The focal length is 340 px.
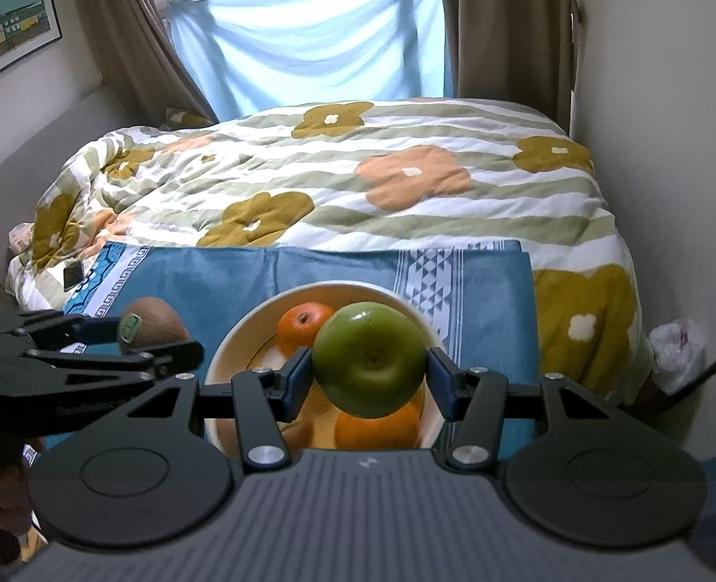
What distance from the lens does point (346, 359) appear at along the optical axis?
124 millimetres

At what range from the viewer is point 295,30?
1195 mm

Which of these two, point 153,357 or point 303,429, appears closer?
point 153,357

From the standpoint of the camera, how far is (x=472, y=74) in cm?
110.3

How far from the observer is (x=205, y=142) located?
1121 mm

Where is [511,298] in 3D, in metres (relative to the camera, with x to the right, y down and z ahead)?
(0.146, 0.008, 0.311)

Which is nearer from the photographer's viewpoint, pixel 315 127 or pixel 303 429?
pixel 303 429

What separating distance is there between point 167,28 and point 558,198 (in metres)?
1.83

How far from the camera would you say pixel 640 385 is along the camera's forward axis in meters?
0.50

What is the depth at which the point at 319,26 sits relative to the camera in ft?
3.86

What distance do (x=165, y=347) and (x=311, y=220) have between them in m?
0.62

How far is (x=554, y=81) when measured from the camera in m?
1.01

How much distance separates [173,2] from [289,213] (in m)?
1.44

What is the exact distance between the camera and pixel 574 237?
57.7 cm

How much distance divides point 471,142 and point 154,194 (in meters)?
1.03

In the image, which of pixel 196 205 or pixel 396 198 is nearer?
pixel 396 198

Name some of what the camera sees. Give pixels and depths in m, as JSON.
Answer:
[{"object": "large green apple", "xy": [369, 358], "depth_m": 0.124}, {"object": "bowl", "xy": [241, 330], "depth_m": 0.308}]

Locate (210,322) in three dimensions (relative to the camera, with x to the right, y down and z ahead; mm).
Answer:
(-164, 36, 363)
